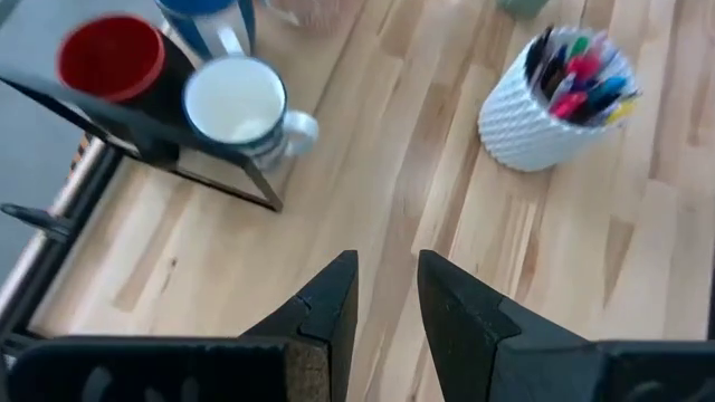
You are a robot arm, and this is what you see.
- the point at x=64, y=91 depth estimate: 25.7 cm
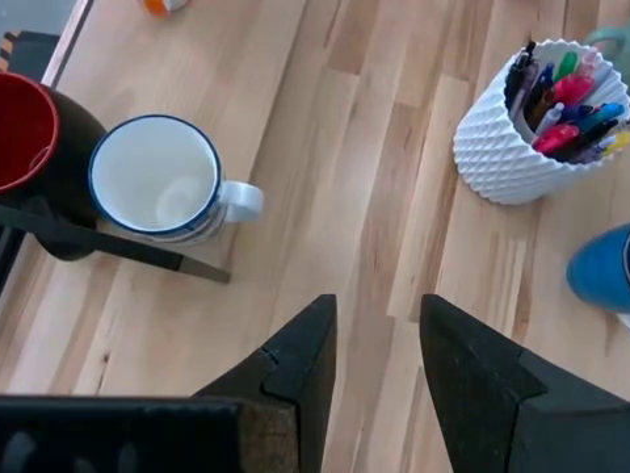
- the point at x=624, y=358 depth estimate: 42.1 cm
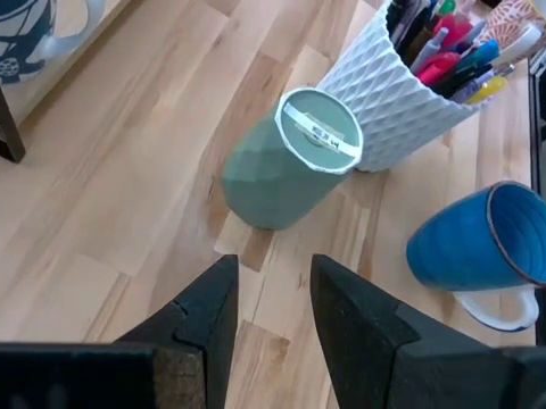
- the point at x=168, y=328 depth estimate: 6.2 cm
